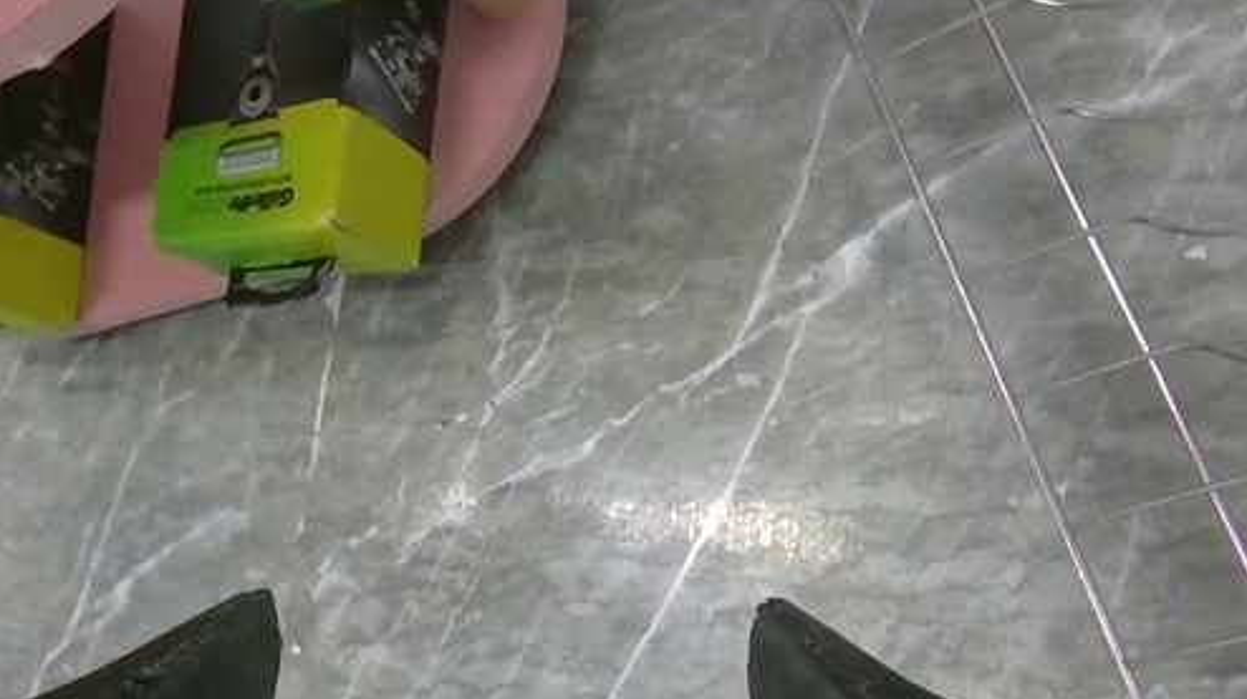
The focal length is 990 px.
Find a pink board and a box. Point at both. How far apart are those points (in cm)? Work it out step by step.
Pink board: pixel (498, 61), depth ~ 39.5 cm
Box: pixel (311, 23), depth ~ 37.1 cm
Gap across the image ~ 7.0 cm
Depth gap = 39.5 - 37.1 = 2.4 cm
Distance = sqrt(gap across the image**2 + depth gap**2) = sqrt(7.0**2 + 2.4**2) = 7.4 cm
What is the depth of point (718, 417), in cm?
36.2
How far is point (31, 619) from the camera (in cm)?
53.6
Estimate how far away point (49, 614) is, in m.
0.529
